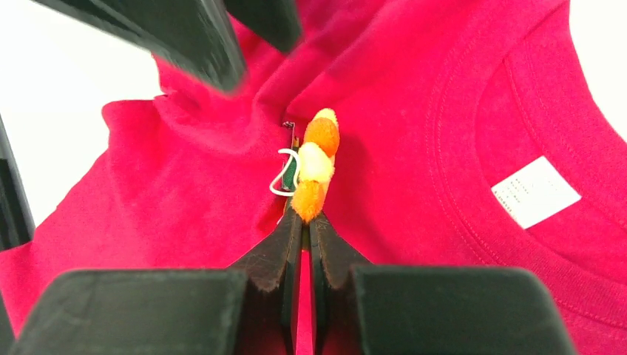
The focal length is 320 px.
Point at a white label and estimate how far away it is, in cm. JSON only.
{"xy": [534, 194], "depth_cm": 15.2}
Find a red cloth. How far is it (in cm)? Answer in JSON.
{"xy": [447, 77], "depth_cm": 17.1}
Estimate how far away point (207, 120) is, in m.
0.233
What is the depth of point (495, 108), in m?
0.161
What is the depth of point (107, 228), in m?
0.280
